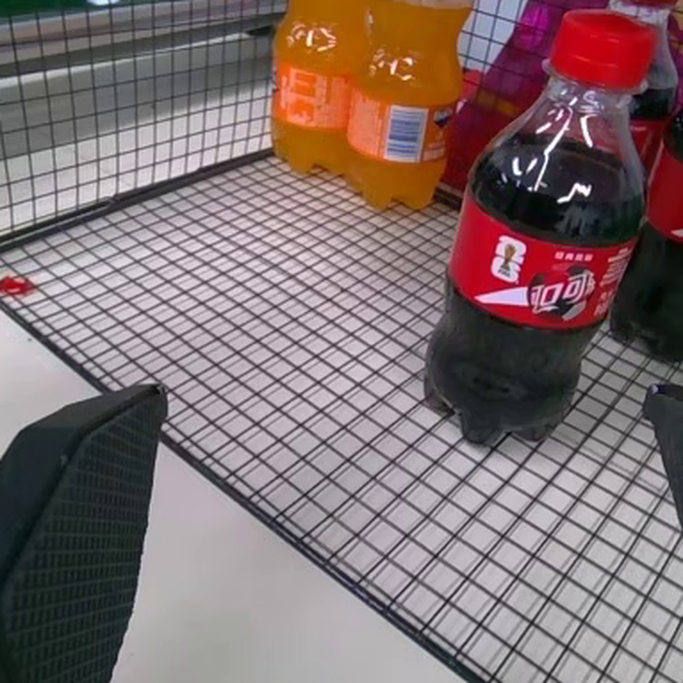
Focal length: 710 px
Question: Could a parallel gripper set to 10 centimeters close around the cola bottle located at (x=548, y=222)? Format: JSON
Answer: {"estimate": true}

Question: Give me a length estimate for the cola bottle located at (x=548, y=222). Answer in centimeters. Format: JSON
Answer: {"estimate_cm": 15.6}

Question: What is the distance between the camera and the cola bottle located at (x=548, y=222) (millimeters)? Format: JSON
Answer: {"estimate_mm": 220}

